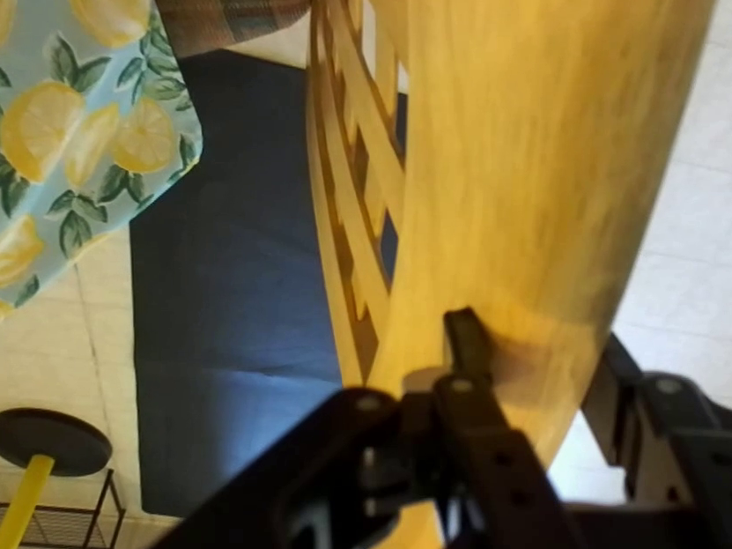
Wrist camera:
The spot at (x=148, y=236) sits 147 centimeters from the camera.
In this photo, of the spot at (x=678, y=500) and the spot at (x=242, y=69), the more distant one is the spot at (x=242, y=69).
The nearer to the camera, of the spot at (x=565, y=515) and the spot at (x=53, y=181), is the spot at (x=565, y=515).
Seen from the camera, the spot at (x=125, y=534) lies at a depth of 245 centimeters.
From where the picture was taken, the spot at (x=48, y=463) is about 212 centimeters away.
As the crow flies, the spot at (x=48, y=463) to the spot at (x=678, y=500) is 234 centimeters.
